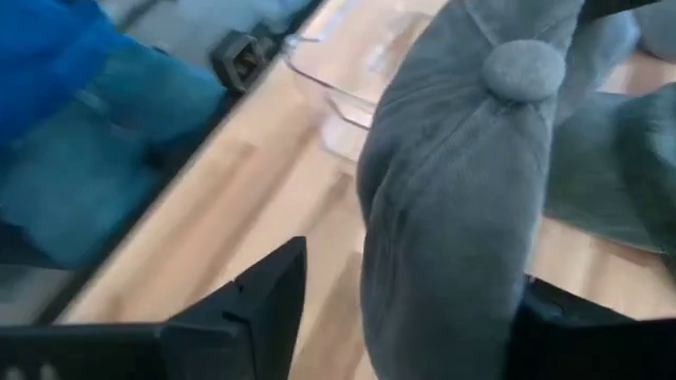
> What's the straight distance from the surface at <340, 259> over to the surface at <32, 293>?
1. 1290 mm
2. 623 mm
2
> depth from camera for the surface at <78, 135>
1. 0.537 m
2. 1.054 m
1
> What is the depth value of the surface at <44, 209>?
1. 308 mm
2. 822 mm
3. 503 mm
3
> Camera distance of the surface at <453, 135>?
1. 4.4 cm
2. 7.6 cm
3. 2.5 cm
2
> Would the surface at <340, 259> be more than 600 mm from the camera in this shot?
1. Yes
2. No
2
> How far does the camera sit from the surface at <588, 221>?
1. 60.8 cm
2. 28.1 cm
2
